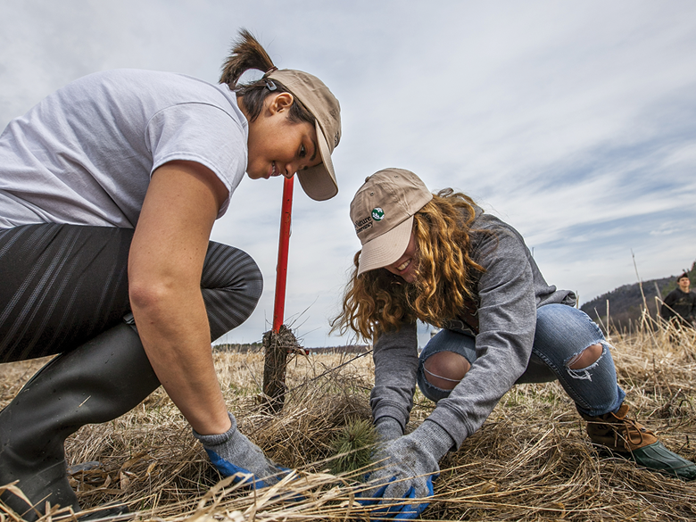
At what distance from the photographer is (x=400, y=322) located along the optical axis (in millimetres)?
2047

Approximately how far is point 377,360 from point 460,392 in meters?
0.62

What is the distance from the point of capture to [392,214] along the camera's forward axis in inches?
70.3

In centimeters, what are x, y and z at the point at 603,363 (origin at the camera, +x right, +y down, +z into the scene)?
(97, 39, 178)

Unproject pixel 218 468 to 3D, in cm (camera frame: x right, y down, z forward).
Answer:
(-34, 55, 125)

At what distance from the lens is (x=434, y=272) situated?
5.77 feet

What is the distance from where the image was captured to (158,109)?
1.12 metres

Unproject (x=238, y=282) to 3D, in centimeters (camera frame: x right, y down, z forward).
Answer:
(-34, 7, 147)

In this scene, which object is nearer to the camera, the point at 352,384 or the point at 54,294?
the point at 54,294

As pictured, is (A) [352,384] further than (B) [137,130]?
Yes

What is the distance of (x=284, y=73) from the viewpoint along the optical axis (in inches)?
56.9

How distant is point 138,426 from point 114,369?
115 centimetres

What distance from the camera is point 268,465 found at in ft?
4.29

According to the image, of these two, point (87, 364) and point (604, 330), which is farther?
point (604, 330)

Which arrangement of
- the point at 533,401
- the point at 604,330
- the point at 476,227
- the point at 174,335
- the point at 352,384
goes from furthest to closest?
1. the point at 604,330
2. the point at 533,401
3. the point at 352,384
4. the point at 476,227
5. the point at 174,335

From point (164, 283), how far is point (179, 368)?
0.70 feet

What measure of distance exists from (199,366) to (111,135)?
2.02 ft

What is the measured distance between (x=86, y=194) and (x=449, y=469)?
1.29 m

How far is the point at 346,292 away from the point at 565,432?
1.15m

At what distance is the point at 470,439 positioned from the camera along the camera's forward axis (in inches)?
73.5

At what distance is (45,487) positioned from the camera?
3.61 ft

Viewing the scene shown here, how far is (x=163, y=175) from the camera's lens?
975 millimetres

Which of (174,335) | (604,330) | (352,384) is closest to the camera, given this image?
(174,335)
